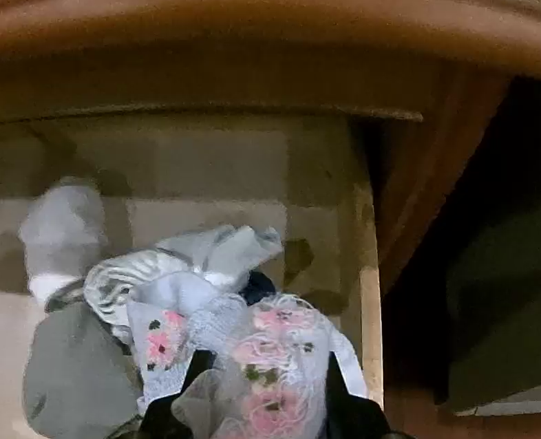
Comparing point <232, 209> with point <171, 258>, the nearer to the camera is point <171, 258>.
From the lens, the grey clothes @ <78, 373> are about 209 mm away.
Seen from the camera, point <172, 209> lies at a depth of 303 mm.
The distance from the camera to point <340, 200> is 284 mm.
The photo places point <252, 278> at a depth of 257 mm.
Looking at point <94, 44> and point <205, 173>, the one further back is point <205, 173>.
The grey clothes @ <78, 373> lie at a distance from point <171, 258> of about 87 mm.
